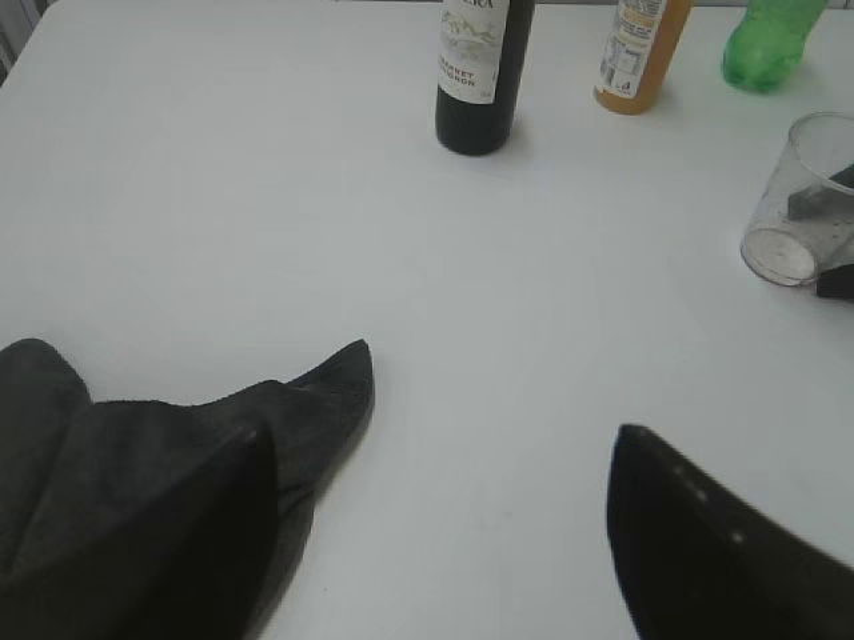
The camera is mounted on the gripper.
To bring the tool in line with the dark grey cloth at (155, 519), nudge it left.
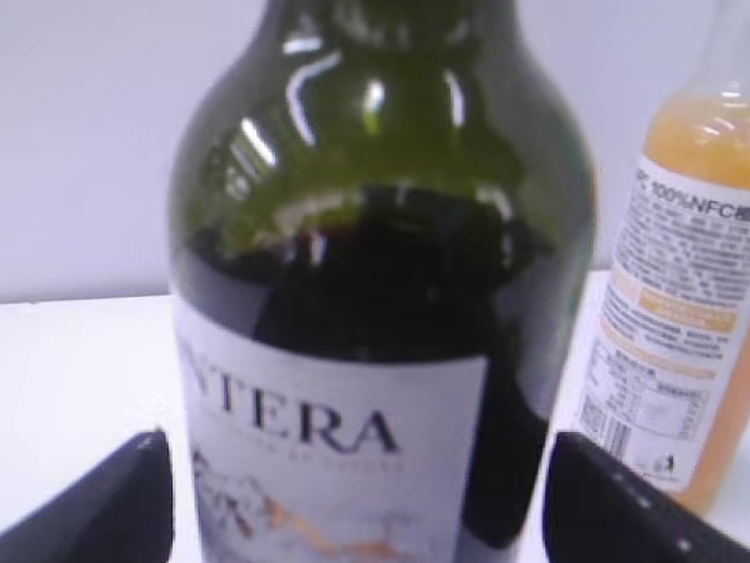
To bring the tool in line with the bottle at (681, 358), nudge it right.
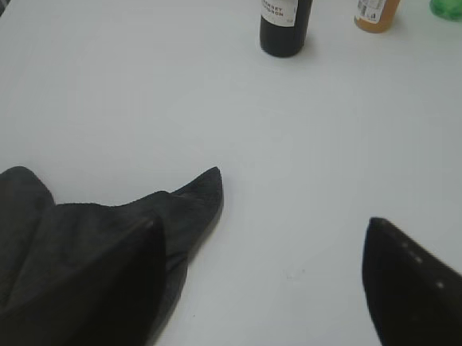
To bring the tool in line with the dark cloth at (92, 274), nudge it left.
